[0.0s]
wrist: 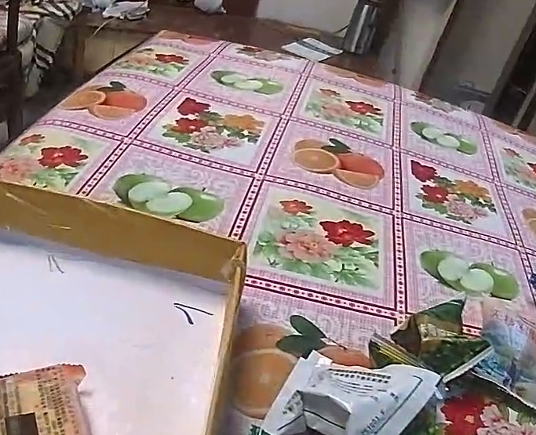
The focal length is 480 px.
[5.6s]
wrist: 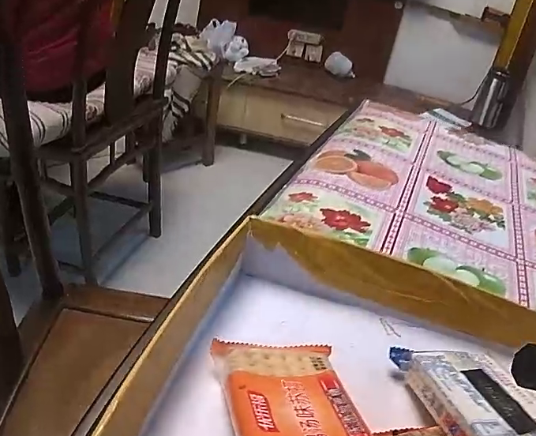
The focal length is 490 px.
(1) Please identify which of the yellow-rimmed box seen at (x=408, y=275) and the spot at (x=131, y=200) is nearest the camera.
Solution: The yellow-rimmed box seen at (x=408, y=275)
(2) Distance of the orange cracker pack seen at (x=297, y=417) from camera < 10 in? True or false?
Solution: True
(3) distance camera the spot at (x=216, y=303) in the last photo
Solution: 11.3 in
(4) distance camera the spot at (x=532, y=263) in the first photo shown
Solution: 15.1 in
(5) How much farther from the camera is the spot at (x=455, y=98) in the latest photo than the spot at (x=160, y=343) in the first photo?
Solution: 80.9 in
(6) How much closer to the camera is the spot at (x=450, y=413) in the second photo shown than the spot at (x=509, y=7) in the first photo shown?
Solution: 68.9 in
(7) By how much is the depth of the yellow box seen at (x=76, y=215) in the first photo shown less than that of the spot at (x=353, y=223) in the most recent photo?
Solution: 4.8 in
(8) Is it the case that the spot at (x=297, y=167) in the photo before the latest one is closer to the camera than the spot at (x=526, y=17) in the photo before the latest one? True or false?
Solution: True
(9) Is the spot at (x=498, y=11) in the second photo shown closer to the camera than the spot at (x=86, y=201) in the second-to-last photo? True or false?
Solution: False
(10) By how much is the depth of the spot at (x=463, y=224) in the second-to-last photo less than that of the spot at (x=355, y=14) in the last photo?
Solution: 73.9 in
